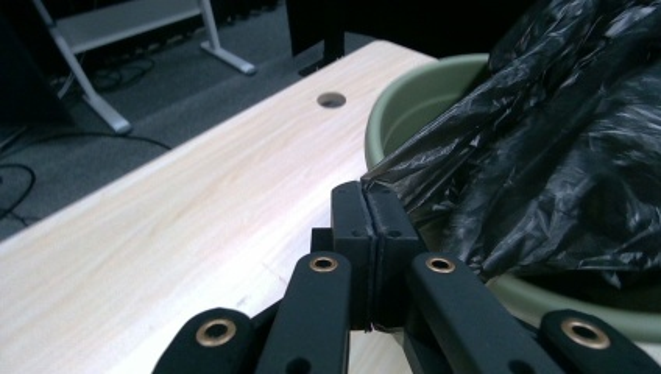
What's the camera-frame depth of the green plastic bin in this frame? around 26.2 centimeters
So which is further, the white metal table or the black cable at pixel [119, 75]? the black cable
